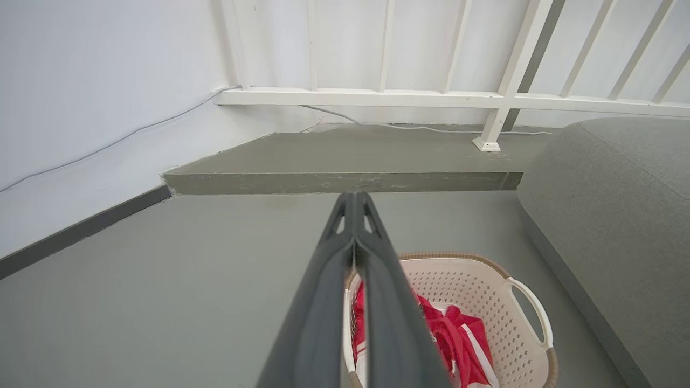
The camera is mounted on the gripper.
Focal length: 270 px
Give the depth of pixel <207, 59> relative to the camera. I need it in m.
0.66
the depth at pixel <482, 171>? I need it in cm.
79
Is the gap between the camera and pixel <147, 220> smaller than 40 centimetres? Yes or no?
no
